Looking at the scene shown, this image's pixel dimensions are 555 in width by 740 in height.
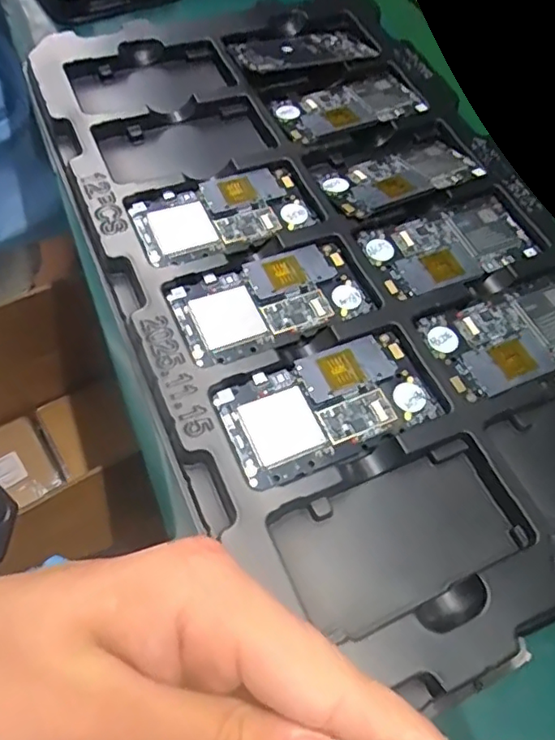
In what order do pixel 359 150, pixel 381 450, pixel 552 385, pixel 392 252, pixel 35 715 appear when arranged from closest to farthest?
pixel 35 715, pixel 381 450, pixel 552 385, pixel 392 252, pixel 359 150

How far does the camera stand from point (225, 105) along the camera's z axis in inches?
19.31

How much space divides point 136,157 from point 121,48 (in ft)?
0.407

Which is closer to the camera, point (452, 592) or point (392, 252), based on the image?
point (452, 592)

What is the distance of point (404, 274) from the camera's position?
406 mm

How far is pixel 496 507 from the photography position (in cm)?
32.8

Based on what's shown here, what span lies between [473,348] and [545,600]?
0.517 feet

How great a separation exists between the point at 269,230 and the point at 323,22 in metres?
0.278

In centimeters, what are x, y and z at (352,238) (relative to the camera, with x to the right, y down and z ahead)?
(5.5, -9.7, 42.1)

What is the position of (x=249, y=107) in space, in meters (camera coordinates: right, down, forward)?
(-0.024, -0.223, 0.484)

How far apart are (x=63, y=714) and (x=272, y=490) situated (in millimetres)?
189

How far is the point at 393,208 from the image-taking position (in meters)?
0.434

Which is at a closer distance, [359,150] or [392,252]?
[392,252]

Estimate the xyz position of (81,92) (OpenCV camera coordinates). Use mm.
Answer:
(-171, -242, 497)

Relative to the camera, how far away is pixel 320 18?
556 millimetres

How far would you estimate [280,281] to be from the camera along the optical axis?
396 millimetres

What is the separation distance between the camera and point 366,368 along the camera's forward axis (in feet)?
1.192

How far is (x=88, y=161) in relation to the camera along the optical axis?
1.404 feet

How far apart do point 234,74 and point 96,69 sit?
0.401 feet

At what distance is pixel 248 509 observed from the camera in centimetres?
30.6

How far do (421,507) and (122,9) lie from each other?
1.831ft

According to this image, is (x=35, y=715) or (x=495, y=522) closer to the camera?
(x=35, y=715)

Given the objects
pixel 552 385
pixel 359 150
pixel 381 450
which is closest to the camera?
pixel 381 450
